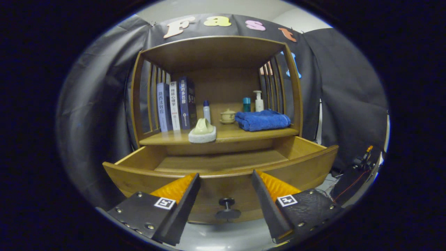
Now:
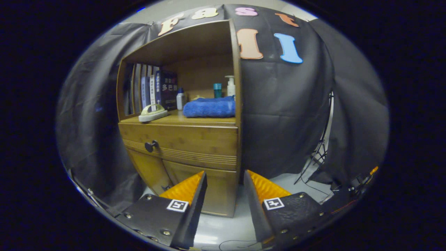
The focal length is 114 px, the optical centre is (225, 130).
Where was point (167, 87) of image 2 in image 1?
[191, 98]
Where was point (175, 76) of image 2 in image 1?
[193, 86]
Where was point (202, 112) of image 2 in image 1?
[270, 125]
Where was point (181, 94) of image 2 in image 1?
[207, 108]
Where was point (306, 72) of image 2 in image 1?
[304, 86]
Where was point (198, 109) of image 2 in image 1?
[266, 123]
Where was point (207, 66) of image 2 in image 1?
[228, 79]
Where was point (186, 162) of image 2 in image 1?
hidden
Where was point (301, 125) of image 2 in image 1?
[302, 130]
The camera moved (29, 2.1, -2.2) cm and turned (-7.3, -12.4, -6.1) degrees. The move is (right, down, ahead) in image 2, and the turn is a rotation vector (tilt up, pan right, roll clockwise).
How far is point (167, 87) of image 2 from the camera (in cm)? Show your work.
In image 1: (191, 98)
Lens distortion: too large to triangulate
Depth: about 54.0 cm
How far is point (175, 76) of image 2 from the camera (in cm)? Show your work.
In image 1: (193, 86)
Lens distortion: too large to triangulate
Depth: about 58.3 cm
